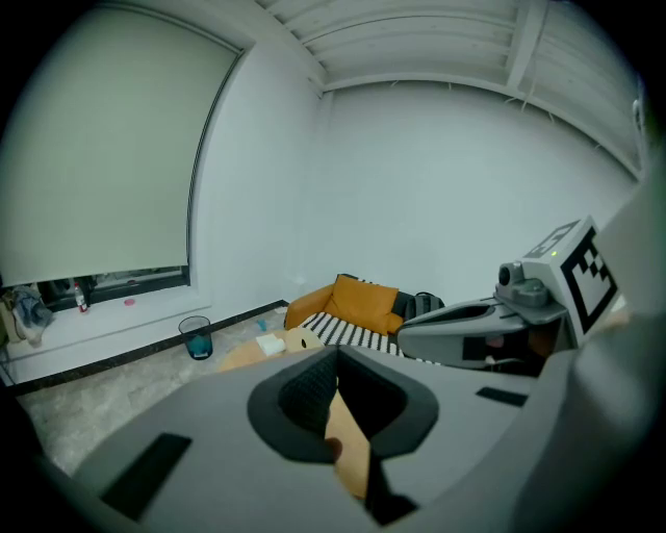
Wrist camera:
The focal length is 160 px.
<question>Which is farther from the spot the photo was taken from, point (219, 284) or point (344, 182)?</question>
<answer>point (344, 182)</answer>
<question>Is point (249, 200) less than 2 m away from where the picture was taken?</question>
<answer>yep</answer>
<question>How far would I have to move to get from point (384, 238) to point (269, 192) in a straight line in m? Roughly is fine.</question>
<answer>1.1</answer>
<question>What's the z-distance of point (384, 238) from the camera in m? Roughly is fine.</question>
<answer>1.3</answer>
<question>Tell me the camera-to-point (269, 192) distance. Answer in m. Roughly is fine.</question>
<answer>1.3</answer>
